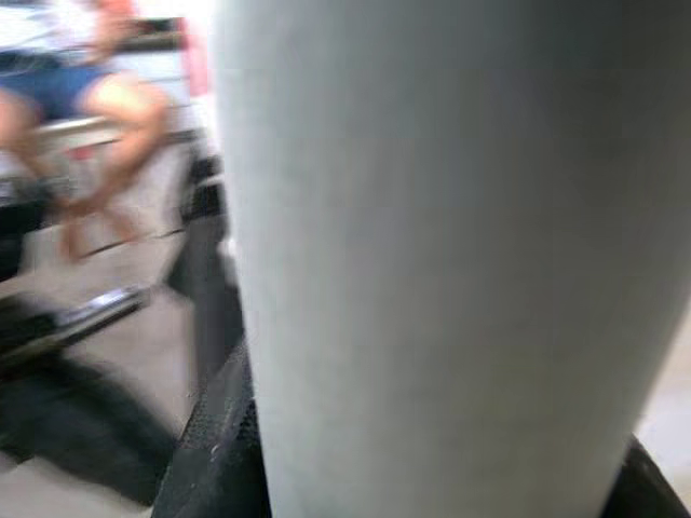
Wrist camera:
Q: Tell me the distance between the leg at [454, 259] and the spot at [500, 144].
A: I get 1.2 cm.
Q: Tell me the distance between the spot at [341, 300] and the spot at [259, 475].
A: I get 3.2 cm.
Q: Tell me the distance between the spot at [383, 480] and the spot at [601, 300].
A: I get 3.6 cm.
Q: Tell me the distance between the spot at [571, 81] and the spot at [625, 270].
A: I get 2.2 cm.
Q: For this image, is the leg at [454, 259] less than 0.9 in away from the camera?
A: No
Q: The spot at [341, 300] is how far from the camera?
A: 5.0 cm.
